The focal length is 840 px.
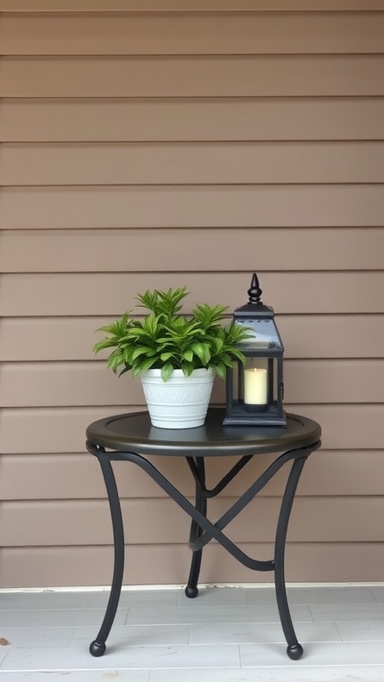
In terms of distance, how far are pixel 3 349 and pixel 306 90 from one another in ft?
4.51

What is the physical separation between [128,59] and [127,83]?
3.3 inches

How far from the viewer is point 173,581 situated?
9.56ft

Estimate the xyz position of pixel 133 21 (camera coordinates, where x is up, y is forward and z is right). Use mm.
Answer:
(1096, 2847, -201)

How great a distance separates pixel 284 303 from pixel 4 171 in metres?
1.06

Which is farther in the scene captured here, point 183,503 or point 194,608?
point 194,608

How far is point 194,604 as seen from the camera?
9.09 feet

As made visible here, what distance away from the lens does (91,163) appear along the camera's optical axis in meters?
2.87

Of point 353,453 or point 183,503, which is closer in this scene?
point 183,503

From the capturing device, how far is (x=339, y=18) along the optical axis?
2.84m

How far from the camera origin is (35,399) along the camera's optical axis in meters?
2.90

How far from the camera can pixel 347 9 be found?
2.83m

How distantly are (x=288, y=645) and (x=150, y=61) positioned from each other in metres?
1.92

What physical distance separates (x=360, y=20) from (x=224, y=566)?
1.95 m

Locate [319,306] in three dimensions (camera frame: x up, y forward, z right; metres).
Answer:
(0.12, 2.88, 0.44)

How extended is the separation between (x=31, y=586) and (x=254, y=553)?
78 cm

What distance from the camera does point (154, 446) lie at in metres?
2.24

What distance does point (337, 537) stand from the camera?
9.55 feet

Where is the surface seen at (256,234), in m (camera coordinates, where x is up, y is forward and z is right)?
(0.37, 2.88, 0.22)

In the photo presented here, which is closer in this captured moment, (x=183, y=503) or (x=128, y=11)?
(x=183, y=503)

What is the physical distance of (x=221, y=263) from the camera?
288cm
